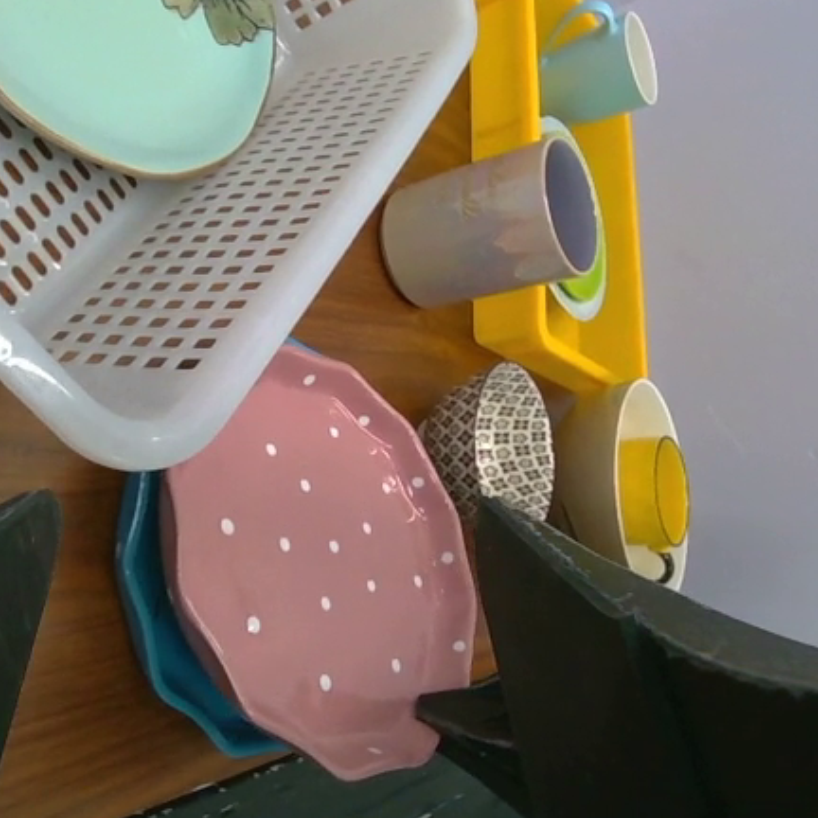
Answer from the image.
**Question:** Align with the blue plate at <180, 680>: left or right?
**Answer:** left

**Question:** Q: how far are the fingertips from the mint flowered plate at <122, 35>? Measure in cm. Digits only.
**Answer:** 26.7

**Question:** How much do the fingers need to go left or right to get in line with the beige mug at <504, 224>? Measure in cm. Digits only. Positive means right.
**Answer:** 12.7

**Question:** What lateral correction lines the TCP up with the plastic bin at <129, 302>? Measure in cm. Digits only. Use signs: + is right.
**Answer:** -5.7

